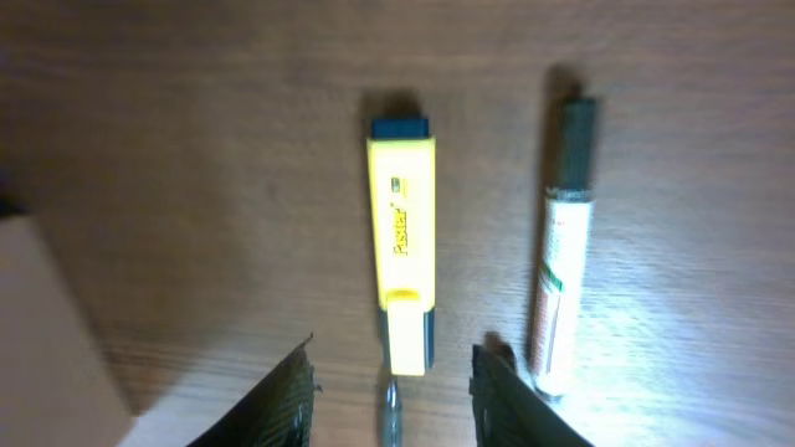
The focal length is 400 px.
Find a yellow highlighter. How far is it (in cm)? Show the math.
Position in the image: (401, 143)
Edge pixels: (375, 247), (434, 247)
Size in pixels = 434 - 375 = 59 px
Actual size ≈ 2.4 cm
Distance = focal length × actual size / size in pixels = 400 × 2.4 / 59 = 16.3 cm
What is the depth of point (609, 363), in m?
0.199
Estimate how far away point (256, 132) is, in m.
0.170
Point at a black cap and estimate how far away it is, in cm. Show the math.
Position in the image: (578, 118)
Edge pixels: (575, 189), (580, 98)
Size in pixels = √((580 - 575)² + (189 - 98)²) = 91 px
Actual size ≈ 3.3 cm
Distance = focal length × actual size / size in pixels = 400 × 3.3 / 91 = 14.5 cm
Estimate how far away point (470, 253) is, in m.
0.183
